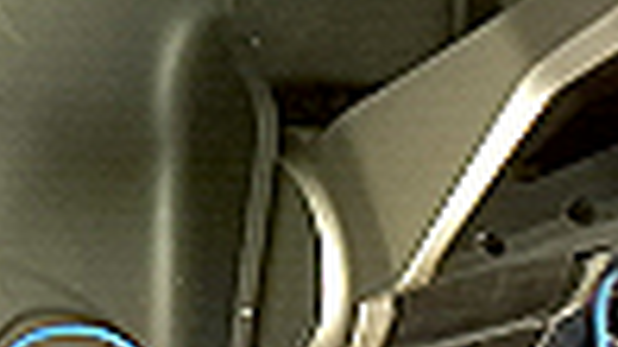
Q: Could you estimate how far the spot at (368, 318) is from the camera in cm? Don't use digits.
A: twenty-four centimetres
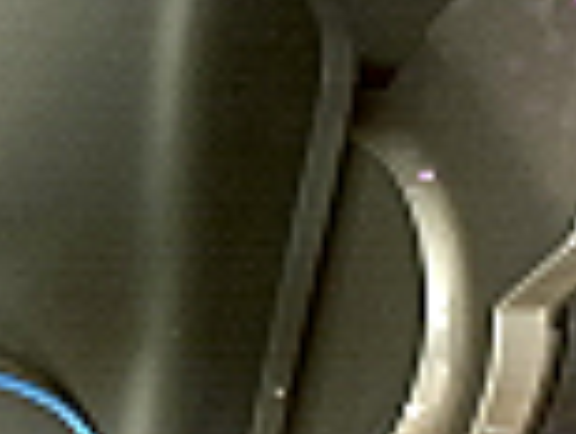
Q: Could you estimate how far the spot at (160, 220) is from the camera in cm? Don't use digits.
A: twenty-one centimetres
